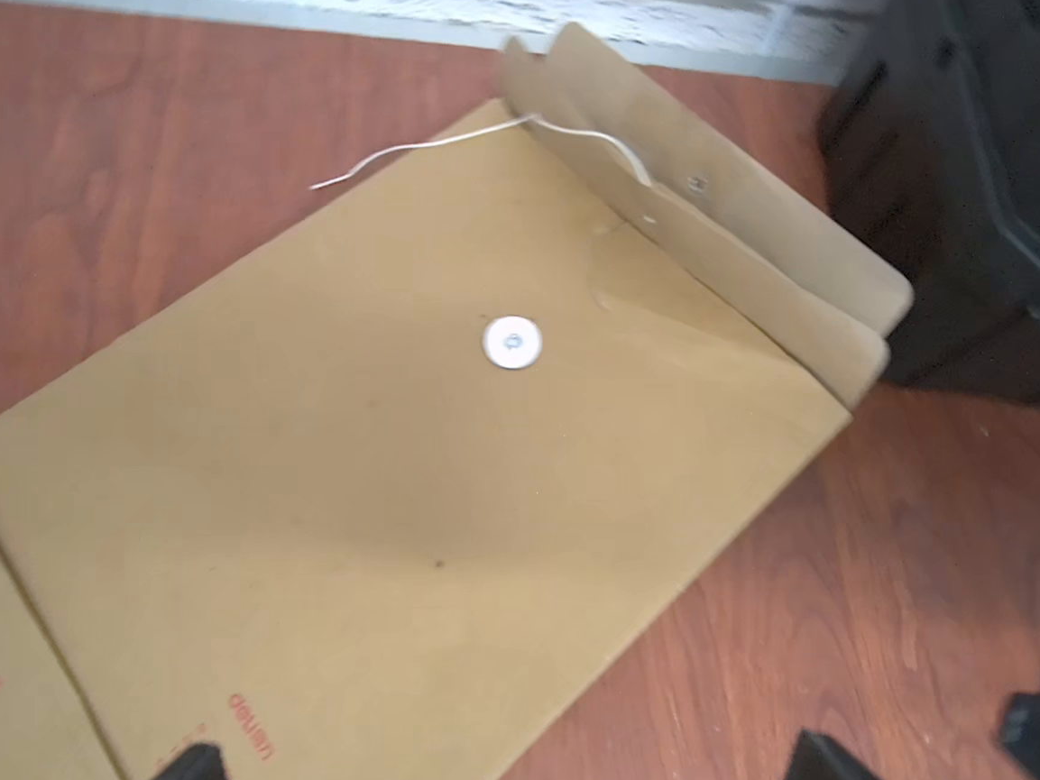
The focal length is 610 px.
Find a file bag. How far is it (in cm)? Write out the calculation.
Pixel: (364, 514)
Opposite edges: (175, 302), (584, 691)
Span in pixels = √((584 − 175)² + (691 − 302)²) = 564 px
Real span ≈ 25.0 cm
Depth = focal length × real span / span in pixels = 610 × 25.0 / 564 = 27.0 cm
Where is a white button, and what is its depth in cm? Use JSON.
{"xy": [510, 344], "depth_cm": 28.8}
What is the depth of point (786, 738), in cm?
26.0
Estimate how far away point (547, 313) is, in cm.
29.5
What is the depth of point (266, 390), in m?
0.279
